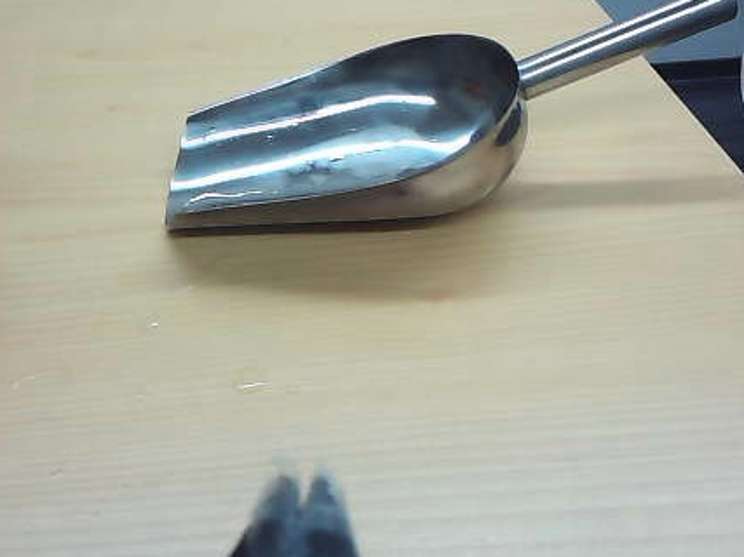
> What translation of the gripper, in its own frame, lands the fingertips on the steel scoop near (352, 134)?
0.4in left, 3.8in down, 10.8in forward
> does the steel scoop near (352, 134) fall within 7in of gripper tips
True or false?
false
